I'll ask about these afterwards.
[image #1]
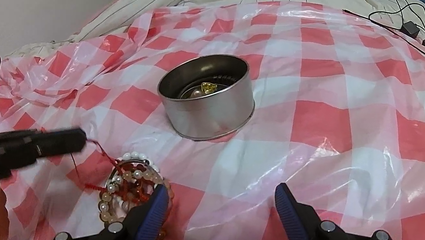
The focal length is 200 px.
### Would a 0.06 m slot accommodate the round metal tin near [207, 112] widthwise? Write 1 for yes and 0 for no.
0

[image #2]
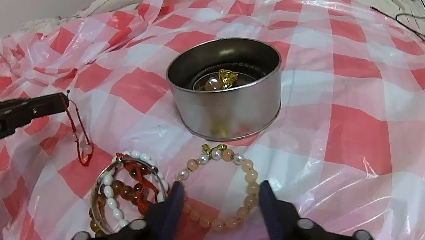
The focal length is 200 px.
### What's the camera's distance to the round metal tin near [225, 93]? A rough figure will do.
0.13 m.

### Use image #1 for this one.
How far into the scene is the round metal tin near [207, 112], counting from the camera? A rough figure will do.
0.17 m.

